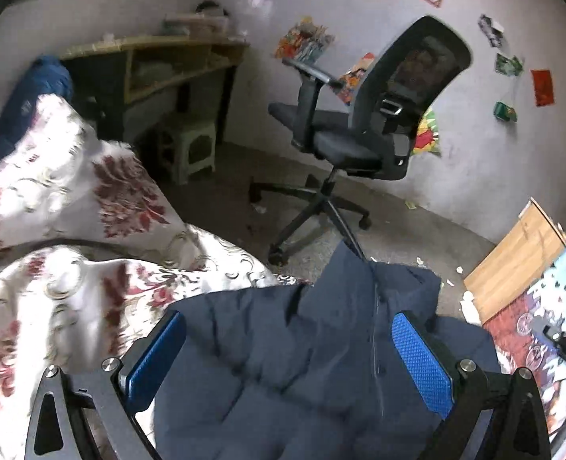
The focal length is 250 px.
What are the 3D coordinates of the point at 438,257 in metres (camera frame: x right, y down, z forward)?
(0.990, 0.168, 1.325)

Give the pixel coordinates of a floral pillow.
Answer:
[46, 171]

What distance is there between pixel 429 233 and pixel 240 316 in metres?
1.65

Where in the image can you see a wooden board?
(516, 259)

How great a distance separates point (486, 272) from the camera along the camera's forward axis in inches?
41.58

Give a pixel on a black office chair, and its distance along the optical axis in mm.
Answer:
(368, 132), 613 mm

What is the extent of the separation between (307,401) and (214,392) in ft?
0.28

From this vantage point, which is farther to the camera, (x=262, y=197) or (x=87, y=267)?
(x=262, y=197)

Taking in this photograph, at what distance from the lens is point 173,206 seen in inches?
39.62

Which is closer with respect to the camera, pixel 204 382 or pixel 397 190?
pixel 204 382

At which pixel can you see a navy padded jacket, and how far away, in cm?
[285, 374], 19.6 cm

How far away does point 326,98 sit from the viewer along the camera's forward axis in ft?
4.30

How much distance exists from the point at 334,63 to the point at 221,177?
93.1cm

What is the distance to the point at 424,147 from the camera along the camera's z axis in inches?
55.66

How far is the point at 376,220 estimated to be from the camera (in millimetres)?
1394

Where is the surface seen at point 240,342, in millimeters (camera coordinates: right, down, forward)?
(-41, 105, 209)

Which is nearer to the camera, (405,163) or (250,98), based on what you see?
(405,163)

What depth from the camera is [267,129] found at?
4.815ft

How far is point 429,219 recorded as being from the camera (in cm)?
164.2

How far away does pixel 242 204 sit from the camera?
113.3 centimetres

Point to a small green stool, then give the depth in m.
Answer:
[191, 151], 1.061 m

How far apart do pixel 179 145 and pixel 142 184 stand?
78.7cm

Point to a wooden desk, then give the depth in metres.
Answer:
(158,63), 0.476 metres
